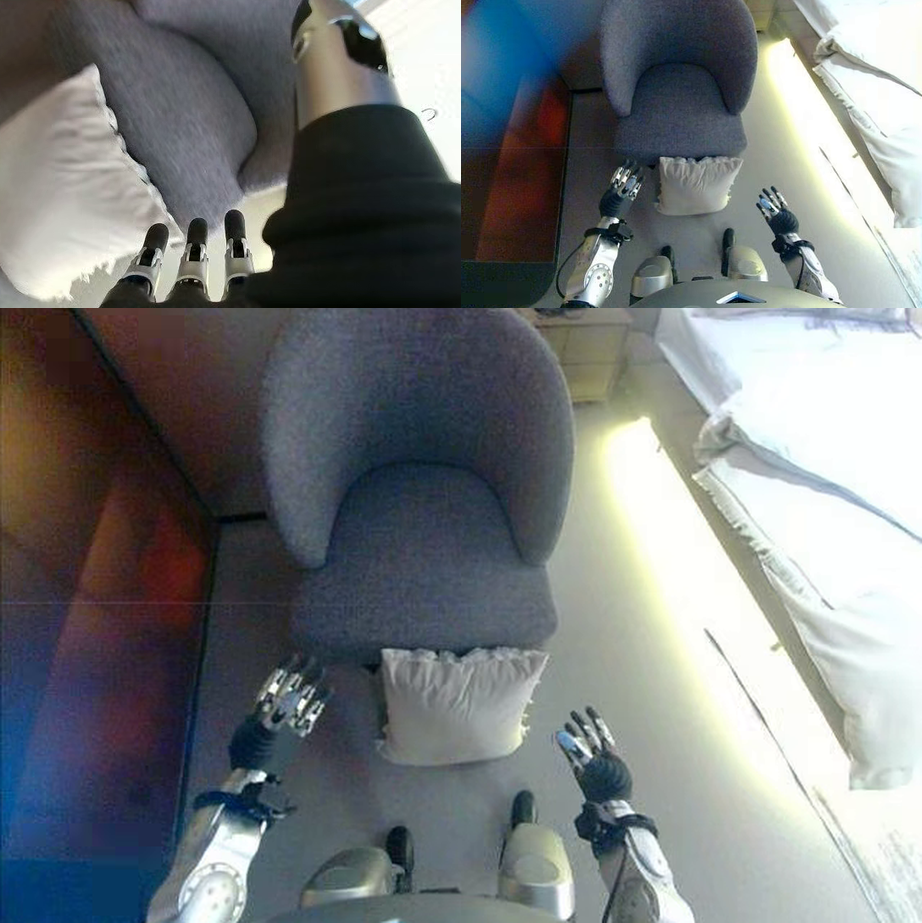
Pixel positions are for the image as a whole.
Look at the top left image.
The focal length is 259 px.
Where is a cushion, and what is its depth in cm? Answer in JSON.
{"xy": [49, 185], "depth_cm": 45.9}
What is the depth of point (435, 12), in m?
1.477
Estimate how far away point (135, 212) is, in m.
0.484
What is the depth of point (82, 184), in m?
0.464
